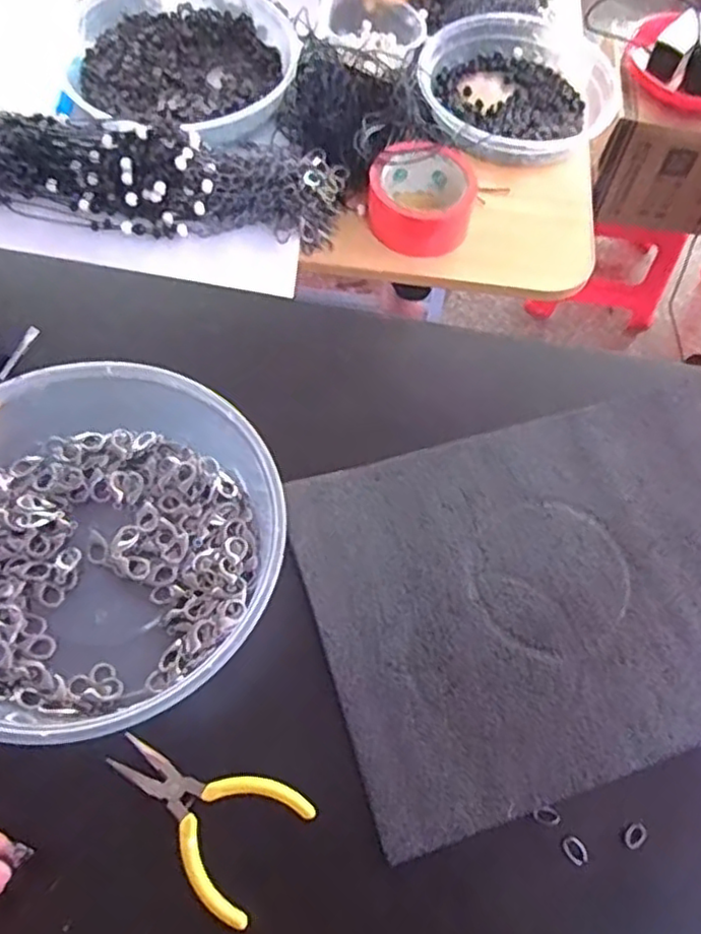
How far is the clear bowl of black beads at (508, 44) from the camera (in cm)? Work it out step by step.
Edge pixels: (418, 88), (621, 88)
Actual span across the line of sight ~ 21.7 cm
Apparent span = 621 - 418 = 203 px
Focal length ~ 660 px
Distance from the camera = focal length * actual span / apparent span = 660 * 21.7 / 203 = 70.6 cm
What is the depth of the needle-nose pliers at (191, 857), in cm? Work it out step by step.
Edge pixels: (128, 733), (244, 931)
Actual span across the line of sight ~ 13.4 cm
Apparent span = sqrt((244 - 128)**2 + (931 - 733)**2) = 229 px
Distance from the camera = focal length * actual span / apparent span = 660 * 13.4 / 229 = 38.6 cm
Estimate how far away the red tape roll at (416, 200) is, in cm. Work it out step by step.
Edge pixels: (422, 142), (422, 258)
Actual span across the line of sight ~ 11.0 cm
Apparent span = 258 - 142 = 116 px
Distance from the camera = focal length * actual span / apparent span = 660 * 11.0 / 116 = 62.6 cm
